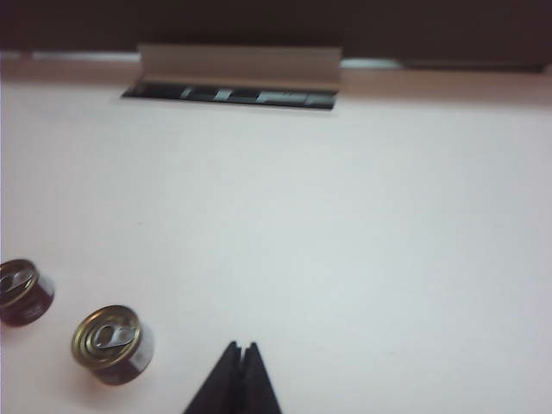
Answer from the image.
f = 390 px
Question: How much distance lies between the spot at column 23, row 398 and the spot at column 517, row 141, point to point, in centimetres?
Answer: ~59.6 cm

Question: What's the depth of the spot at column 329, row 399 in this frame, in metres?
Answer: ~0.301 m

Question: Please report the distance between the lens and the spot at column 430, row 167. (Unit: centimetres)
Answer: ~48.1 cm

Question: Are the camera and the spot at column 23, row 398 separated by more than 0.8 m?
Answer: no

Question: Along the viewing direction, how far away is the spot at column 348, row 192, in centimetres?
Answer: ~46.4 cm

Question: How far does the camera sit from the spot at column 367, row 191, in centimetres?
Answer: ~46.2 cm

